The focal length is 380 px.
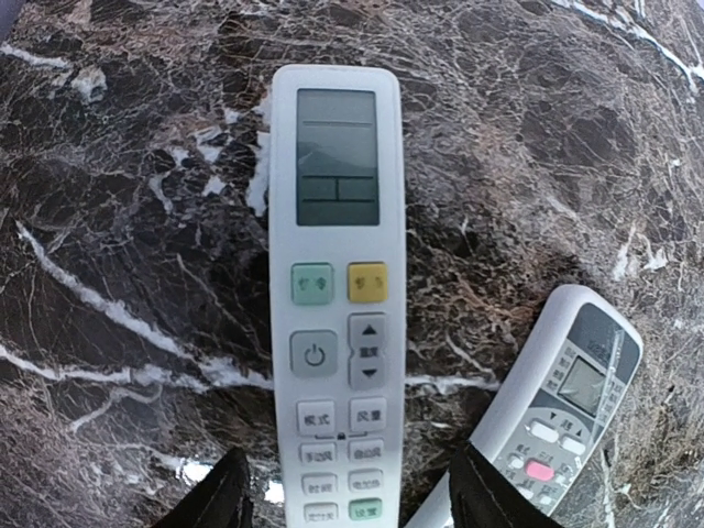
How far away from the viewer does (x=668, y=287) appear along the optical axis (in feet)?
0.45

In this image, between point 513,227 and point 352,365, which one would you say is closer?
point 352,365

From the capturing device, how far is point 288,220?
9.3 cm

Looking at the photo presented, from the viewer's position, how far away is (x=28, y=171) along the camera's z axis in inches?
3.88

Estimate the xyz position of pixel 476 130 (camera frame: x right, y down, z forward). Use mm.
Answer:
(47, -47, 120)

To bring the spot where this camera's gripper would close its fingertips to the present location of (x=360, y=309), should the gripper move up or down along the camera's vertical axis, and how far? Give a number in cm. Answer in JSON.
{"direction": "up", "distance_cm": 4.3}

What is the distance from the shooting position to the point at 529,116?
123 mm

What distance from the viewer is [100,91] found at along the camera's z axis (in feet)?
0.33

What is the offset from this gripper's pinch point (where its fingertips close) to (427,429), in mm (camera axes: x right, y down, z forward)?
(27, 3, 28)

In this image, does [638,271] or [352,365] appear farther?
[638,271]

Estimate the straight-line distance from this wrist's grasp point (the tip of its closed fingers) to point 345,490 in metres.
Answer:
0.01

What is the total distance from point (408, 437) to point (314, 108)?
108 millimetres

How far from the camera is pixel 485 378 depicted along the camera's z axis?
0.403 ft

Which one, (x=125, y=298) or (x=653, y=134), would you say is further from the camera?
(x=653, y=134)

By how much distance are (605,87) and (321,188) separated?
143mm

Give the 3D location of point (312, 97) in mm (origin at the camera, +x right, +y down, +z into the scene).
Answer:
(-8, -45, 94)

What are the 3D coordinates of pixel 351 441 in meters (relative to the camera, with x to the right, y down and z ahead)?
(0.002, 0.048, 0.096)

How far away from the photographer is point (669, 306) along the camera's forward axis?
0.451 feet

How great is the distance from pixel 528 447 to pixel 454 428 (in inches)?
1.09

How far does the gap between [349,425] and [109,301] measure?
0.273ft

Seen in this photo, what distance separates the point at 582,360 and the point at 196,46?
17.0 centimetres

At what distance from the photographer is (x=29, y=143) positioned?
9.8 centimetres

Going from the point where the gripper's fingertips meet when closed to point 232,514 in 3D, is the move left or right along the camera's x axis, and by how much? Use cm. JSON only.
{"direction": "left", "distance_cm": 2.4}

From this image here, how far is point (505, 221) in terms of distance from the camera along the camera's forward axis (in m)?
0.12

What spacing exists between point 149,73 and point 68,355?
0.10 m
